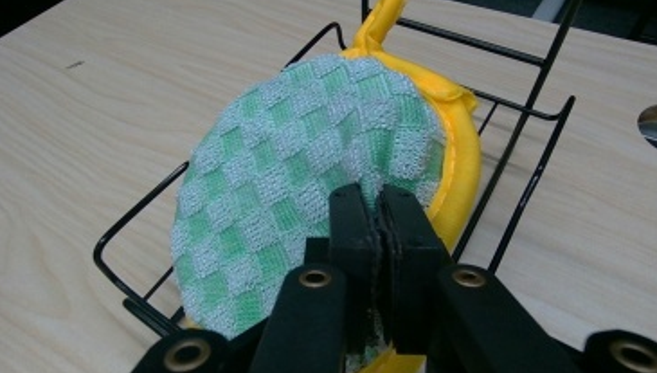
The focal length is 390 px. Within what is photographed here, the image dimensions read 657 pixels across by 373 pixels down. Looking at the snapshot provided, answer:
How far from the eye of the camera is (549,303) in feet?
0.61

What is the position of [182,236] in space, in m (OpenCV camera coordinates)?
(-0.054, 0.019, 0.146)

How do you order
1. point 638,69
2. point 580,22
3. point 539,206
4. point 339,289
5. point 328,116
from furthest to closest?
1. point 580,22
2. point 638,69
3. point 539,206
4. point 328,116
5. point 339,289

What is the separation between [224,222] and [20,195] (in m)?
0.21

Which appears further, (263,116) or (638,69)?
(638,69)

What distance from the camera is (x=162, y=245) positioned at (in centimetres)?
22.7

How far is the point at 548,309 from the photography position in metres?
0.18

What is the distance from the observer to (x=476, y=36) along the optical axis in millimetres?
312

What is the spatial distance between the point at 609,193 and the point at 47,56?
453 millimetres

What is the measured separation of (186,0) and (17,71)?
16.3cm

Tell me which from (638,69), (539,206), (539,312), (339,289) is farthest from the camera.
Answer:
(638,69)

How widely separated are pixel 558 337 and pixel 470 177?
11.0cm

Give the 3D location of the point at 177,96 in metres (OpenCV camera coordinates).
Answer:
(-0.117, -0.070, 0.306)

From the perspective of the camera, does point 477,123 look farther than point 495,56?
No

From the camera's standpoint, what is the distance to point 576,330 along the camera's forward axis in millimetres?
177

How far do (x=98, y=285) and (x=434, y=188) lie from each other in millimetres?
195

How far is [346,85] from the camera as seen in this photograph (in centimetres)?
12.7

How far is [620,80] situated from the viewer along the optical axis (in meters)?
0.27

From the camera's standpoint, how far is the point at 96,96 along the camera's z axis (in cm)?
31.6

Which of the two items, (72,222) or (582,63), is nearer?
(72,222)

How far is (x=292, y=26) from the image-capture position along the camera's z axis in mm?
346

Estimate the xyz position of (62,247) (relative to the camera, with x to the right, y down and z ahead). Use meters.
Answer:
(-0.159, 0.037, 0.234)

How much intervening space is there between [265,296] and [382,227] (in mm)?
47
